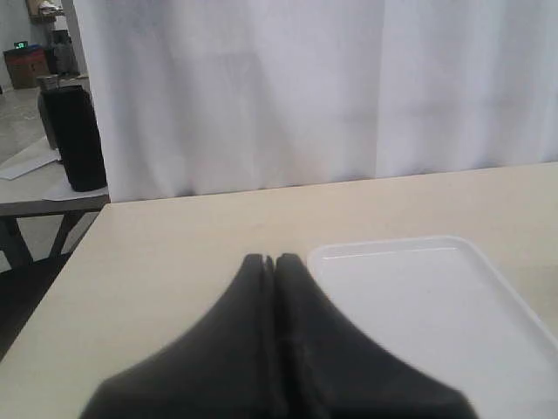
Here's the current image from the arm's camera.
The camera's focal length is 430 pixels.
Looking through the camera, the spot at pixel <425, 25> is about 0.626 meters away.
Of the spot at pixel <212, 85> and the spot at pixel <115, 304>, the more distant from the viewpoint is the spot at pixel <212, 85>.
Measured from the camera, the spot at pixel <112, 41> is 0.618 meters away.
